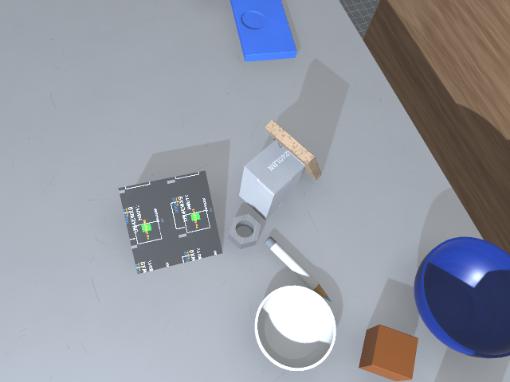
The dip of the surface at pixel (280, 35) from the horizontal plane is 0°.
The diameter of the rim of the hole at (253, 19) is 3.6 centimeters.
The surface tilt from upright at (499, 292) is 35°.
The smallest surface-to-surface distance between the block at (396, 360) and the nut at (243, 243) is 14.8 centimeters.
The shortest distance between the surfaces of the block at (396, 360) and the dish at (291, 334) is 3.4 centimeters.
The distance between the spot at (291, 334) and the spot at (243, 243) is 10.6 centimeters.
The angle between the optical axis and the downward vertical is 26°.
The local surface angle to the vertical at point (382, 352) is 90°.
